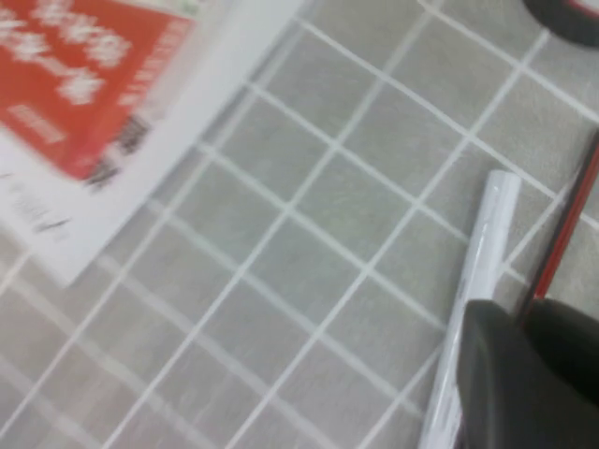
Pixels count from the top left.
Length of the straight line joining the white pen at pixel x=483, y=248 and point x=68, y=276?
8.1 inches
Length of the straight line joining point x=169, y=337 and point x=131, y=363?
0.9 inches
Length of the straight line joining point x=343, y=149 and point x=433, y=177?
1.8 inches
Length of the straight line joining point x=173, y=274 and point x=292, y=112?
4.0 inches
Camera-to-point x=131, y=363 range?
11.3 inches
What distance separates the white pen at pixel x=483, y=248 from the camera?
10.4 inches
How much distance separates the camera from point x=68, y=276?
11.6 inches
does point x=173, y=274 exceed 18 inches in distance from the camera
no
